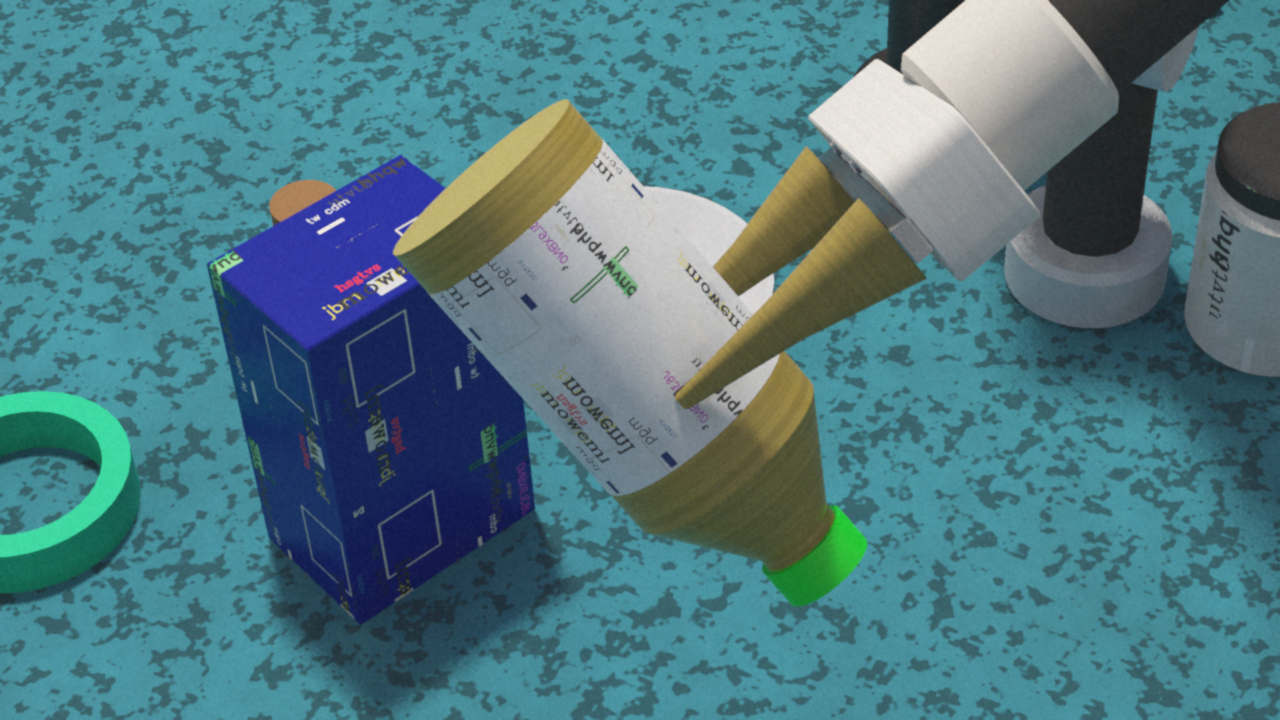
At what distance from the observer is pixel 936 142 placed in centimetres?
63.5

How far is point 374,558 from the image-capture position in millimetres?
1023

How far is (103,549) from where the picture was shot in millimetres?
1074

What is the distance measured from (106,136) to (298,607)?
0.358m

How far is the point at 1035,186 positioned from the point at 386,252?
406 millimetres

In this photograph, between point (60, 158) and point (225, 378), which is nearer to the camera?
point (225, 378)

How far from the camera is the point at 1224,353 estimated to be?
1.121 meters

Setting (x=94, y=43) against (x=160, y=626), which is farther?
(x=94, y=43)

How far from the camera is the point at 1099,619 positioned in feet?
3.370

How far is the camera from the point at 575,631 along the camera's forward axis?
40.74 inches

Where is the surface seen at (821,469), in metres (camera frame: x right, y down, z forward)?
(0.053, 0.032, 0.711)

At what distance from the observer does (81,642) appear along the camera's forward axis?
1042 millimetres

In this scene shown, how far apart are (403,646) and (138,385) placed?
0.215 m

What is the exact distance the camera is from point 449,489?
1034mm

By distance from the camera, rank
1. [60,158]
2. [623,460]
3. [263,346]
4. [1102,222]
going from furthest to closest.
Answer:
[60,158] → [1102,222] → [263,346] → [623,460]

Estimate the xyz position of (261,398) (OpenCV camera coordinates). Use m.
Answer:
(-0.156, 0.016, 0.994)

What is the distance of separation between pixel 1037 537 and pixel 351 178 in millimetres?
417

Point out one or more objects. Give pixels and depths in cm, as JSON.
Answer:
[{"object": "bottle", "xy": [624, 346], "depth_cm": 67.0}]
